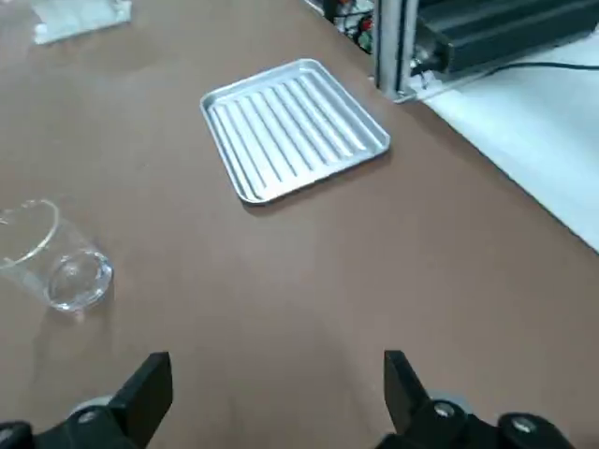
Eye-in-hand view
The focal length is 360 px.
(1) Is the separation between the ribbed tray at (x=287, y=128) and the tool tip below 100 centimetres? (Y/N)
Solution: Y
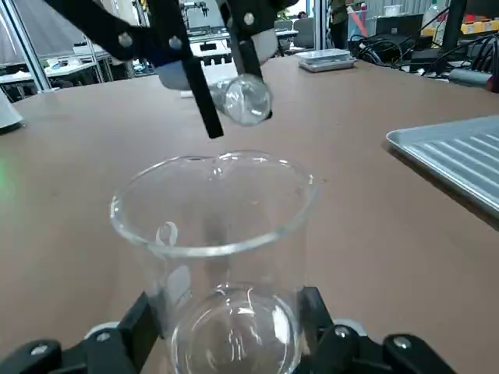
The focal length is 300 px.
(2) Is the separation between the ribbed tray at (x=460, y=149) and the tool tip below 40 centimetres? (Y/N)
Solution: Y
